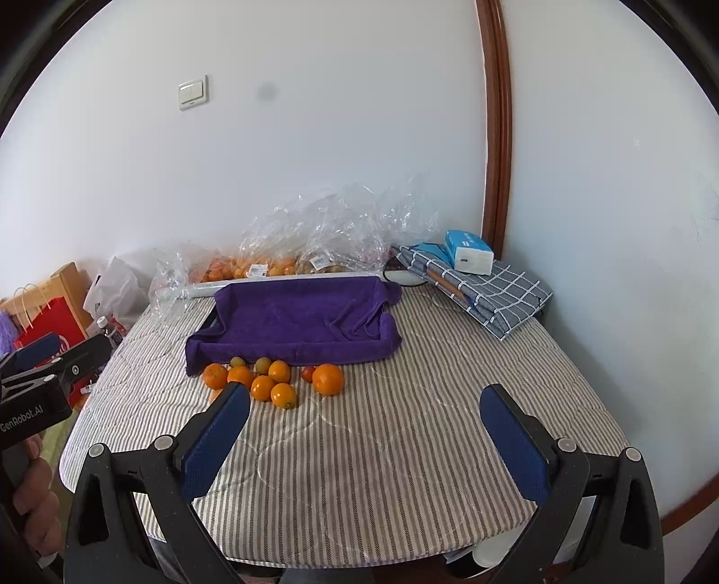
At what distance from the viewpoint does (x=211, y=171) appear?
0.577 metres

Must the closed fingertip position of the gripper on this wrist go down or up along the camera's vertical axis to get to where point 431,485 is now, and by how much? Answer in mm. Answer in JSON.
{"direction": "down", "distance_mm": 156}

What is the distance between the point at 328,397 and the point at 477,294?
0.302 meters

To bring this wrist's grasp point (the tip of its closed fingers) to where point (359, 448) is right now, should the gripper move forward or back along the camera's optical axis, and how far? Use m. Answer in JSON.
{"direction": "forward", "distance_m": 0.161}

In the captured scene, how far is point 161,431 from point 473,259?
0.648 m

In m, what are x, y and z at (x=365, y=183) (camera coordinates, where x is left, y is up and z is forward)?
(0.000, 0.309, 0.655)

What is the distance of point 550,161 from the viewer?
447 mm

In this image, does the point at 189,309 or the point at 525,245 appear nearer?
the point at 189,309

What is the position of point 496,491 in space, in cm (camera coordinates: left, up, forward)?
(-14.4, -20.2, 22.6)

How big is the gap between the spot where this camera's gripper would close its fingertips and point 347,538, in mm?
203

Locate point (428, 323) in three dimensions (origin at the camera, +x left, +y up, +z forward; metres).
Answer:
(-0.113, -0.032, 0.486)

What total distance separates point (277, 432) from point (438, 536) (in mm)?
223

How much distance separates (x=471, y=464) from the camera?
10.26 inches

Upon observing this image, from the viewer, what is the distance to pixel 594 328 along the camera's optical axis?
0.398m

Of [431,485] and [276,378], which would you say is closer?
[431,485]

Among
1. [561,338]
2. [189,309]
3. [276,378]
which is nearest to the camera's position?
[276,378]

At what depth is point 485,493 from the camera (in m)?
0.226

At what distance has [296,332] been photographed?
18.21 inches

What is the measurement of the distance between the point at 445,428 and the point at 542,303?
36.4cm

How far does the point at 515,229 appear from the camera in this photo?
0.652 meters

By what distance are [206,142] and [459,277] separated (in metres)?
0.690

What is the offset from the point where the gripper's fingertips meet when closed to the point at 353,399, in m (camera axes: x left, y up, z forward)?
(0.016, -0.088, 0.223)

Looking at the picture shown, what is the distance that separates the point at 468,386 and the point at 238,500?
33.1 centimetres

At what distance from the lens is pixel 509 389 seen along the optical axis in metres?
0.346

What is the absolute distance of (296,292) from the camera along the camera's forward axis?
0.560m

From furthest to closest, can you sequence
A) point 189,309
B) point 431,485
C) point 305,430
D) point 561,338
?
1. point 189,309
2. point 561,338
3. point 305,430
4. point 431,485

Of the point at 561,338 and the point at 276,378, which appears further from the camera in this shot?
the point at 561,338
